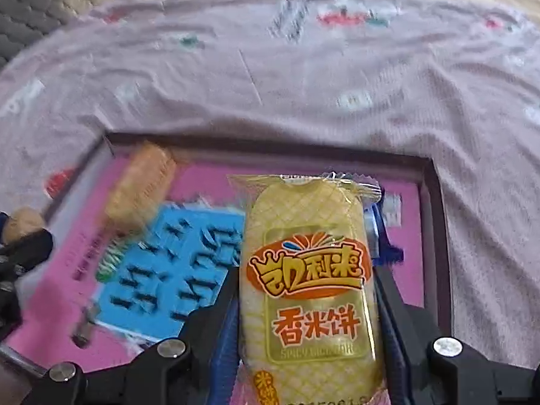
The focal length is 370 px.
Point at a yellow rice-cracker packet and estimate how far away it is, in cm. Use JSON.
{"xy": [309, 311], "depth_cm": 9.8}
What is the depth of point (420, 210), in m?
0.28
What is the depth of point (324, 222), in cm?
11.5
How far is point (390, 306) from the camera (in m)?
0.10
